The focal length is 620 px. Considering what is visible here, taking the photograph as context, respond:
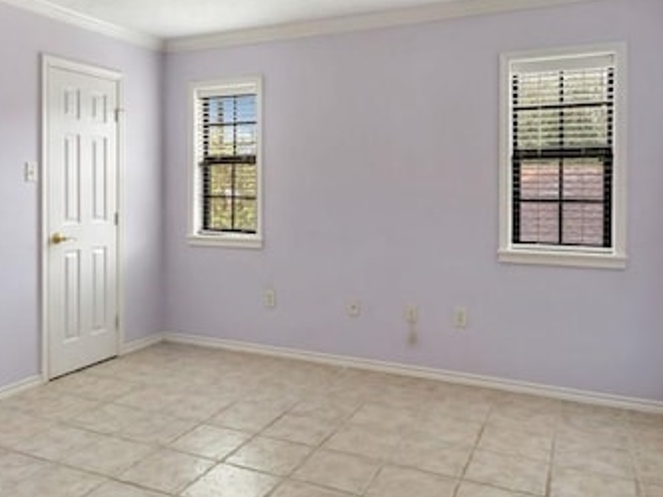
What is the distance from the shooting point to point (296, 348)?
15.5 feet

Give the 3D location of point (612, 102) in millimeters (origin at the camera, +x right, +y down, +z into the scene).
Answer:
(1664, -886, 3797)

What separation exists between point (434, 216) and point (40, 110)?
2695mm

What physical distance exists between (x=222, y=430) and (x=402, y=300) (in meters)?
1.57

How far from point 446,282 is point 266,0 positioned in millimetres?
2194

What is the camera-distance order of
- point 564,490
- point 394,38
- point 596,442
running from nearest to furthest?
point 564,490, point 596,442, point 394,38

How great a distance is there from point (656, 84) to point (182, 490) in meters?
3.31

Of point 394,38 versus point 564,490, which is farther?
point 394,38

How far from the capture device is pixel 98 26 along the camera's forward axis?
13.8ft

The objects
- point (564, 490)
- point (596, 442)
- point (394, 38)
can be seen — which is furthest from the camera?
point (394, 38)

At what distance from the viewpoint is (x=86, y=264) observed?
432 centimetres

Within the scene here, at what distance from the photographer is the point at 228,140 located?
489 cm

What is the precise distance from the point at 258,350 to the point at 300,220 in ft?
3.51

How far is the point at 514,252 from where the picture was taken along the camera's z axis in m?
4.05

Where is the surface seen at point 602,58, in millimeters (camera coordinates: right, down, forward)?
(1603, -1145, 3756)

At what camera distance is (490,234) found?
409cm

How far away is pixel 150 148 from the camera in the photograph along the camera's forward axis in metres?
4.88

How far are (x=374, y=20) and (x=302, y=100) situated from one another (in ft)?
2.53

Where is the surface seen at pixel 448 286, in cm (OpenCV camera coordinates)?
(76, 23, 423)

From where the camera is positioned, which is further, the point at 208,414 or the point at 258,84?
the point at 258,84

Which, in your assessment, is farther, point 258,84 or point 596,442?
point 258,84

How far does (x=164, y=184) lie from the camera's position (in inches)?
199

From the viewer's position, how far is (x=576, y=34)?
378 cm
